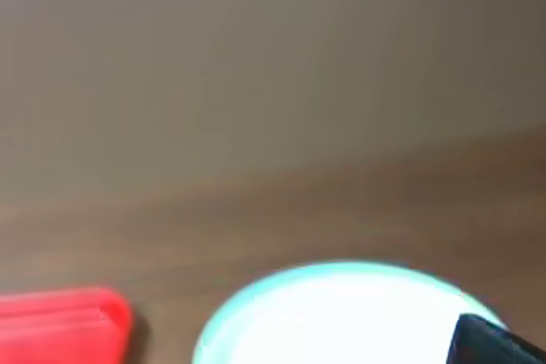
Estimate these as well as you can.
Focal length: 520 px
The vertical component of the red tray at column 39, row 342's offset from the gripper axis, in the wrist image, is 0.25 m down.
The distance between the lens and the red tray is 0.42 m.
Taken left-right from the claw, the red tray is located 0.13 m left.
